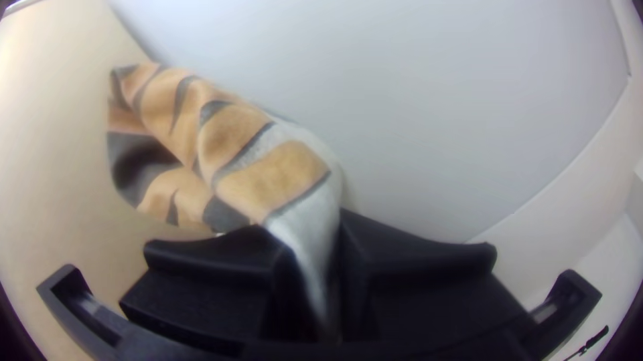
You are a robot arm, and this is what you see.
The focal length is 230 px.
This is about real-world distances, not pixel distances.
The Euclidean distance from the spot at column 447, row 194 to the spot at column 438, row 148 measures 5.9 in.
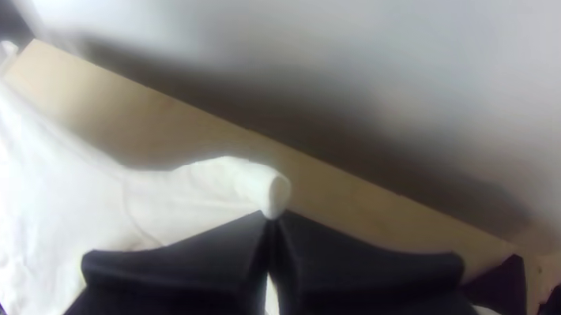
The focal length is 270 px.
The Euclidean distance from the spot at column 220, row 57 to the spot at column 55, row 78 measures 13.4 in.
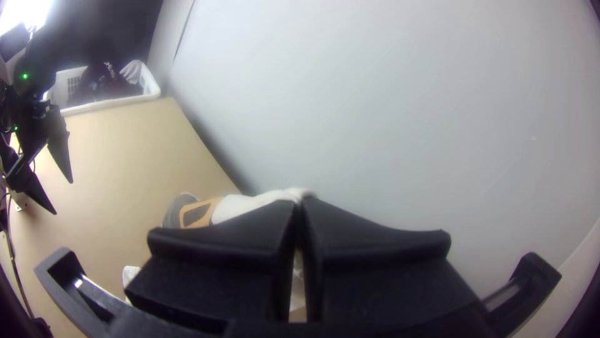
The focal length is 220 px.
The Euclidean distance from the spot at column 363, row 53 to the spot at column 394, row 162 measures 10.6 in.
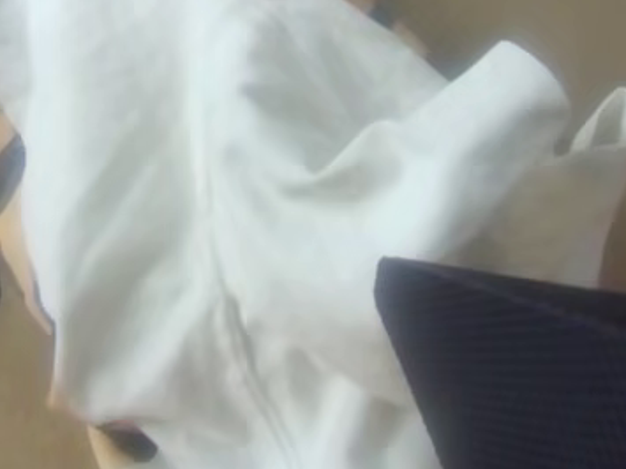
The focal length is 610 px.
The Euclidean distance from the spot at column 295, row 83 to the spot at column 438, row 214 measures 2.3 in.
